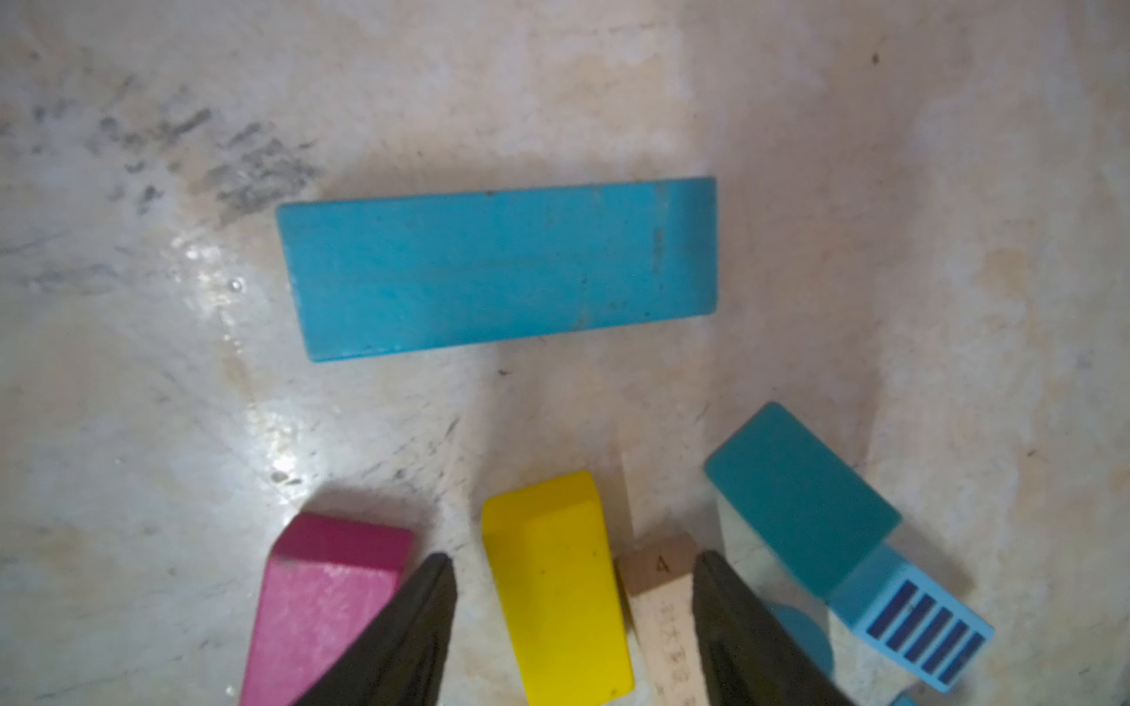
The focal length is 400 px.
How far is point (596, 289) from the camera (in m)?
0.09
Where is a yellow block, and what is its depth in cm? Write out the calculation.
Pixel: (543, 523)
Edge pixels: (503, 610), (614, 581)
Size in the image = sqrt((614 - 503)**2 + (610 - 581)**2) = 115 px
Real size ~ 2.9 cm
Depth = focal length * real size / size in the image = 400 * 2.9 / 115 = 10.1 cm
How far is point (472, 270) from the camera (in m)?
0.08
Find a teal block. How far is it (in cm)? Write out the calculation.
Pixel: (414, 273)
Edge pixels: (291, 283), (717, 256)
Size in the image = sqrt((717 - 291)**2 + (283 - 256)**2) = 427 px
Real size ~ 8.9 cm
Depth = focal length * real size / size in the image = 400 * 8.9 / 427 = 8.3 cm
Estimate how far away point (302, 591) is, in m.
0.09
